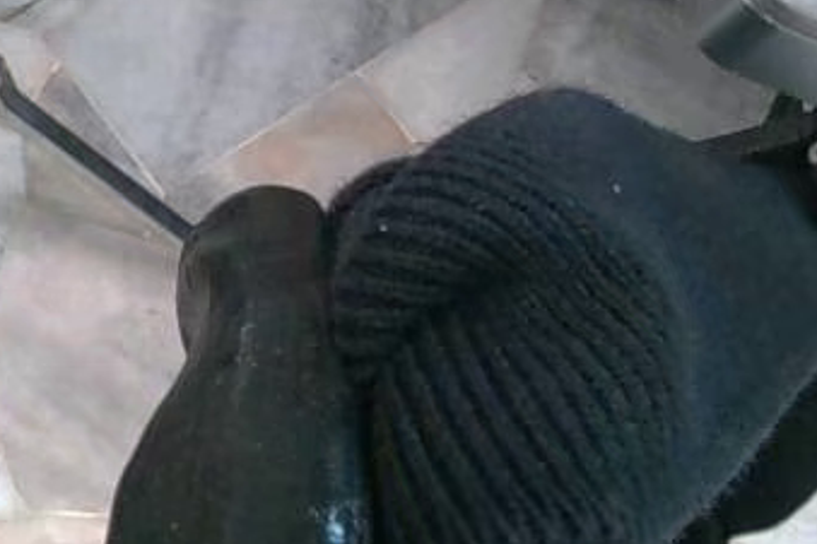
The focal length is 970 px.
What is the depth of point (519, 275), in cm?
6.6
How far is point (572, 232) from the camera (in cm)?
6.7
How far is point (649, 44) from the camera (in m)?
1.02
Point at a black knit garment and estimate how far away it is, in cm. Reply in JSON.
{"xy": [584, 306], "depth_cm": 6.6}
